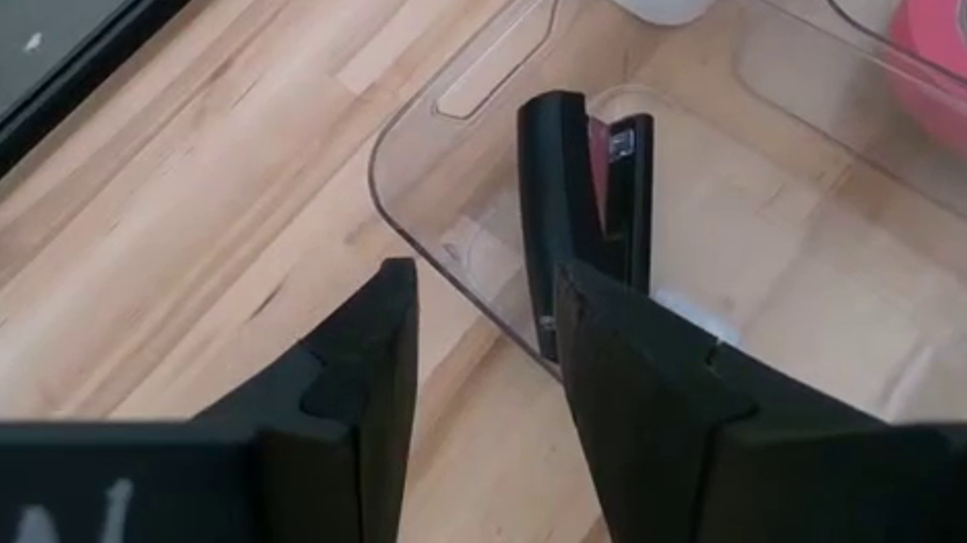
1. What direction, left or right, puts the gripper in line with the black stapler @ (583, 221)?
Right
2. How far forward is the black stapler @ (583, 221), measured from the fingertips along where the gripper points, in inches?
6.4in
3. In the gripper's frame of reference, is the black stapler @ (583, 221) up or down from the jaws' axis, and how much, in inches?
Down by 2.3in
